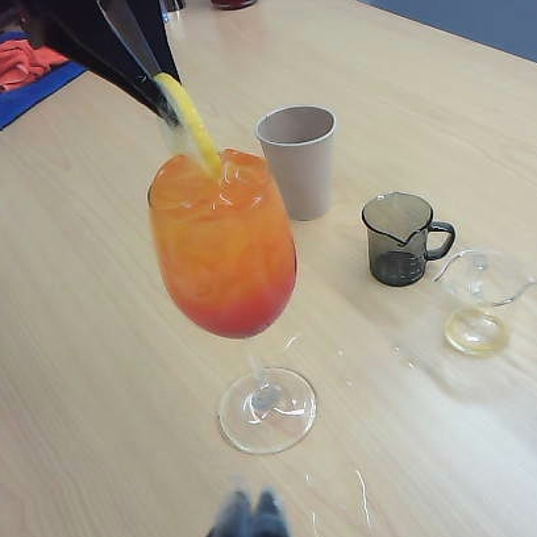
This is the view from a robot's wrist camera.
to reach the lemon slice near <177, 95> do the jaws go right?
No.

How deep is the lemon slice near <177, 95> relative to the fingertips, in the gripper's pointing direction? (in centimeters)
24 centimeters.

